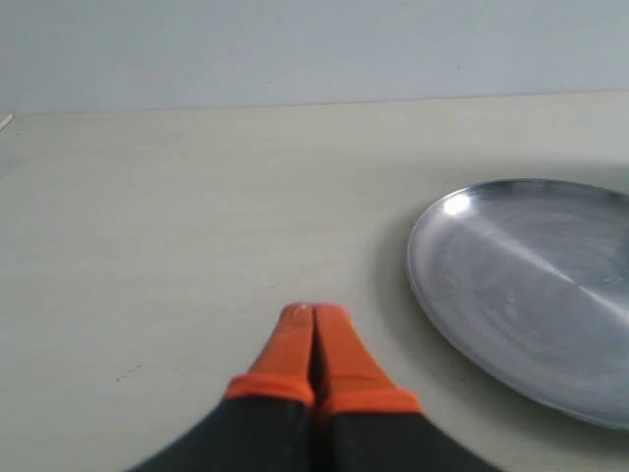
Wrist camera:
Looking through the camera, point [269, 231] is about 433 millimetres away.
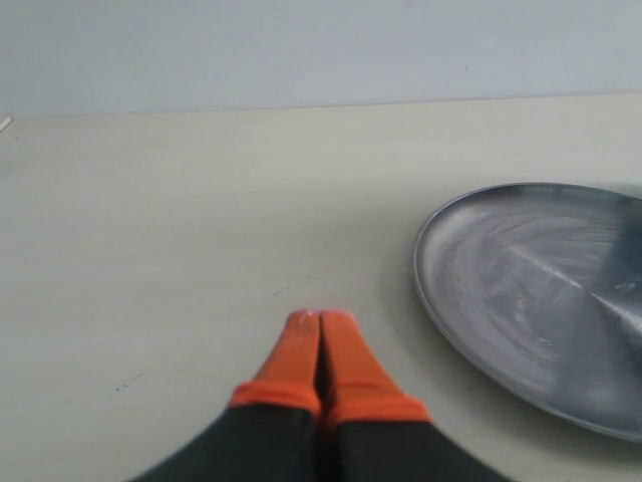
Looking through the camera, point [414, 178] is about 510 millimetres away.
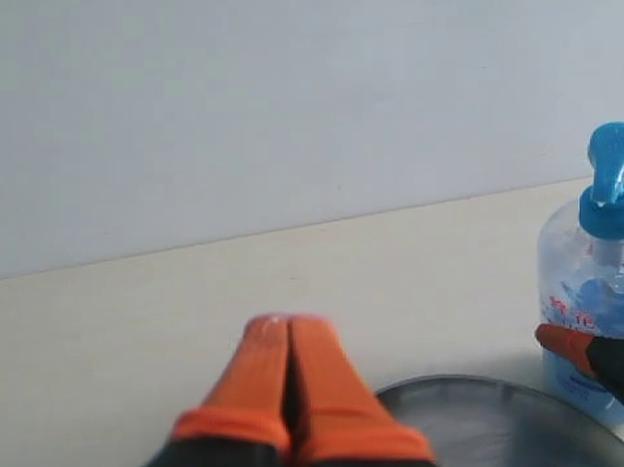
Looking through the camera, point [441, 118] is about 678 millimetres away.
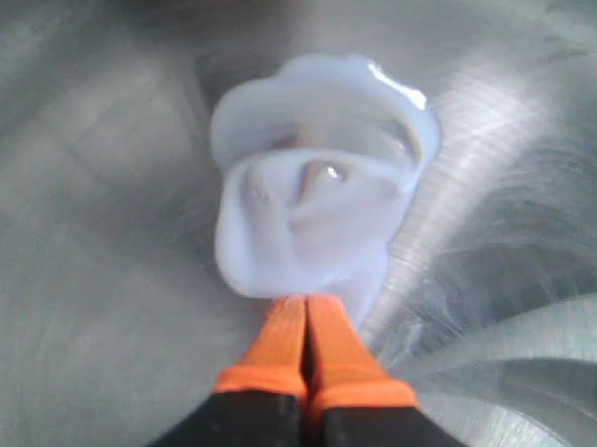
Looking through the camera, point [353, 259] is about 126 millimetres away.
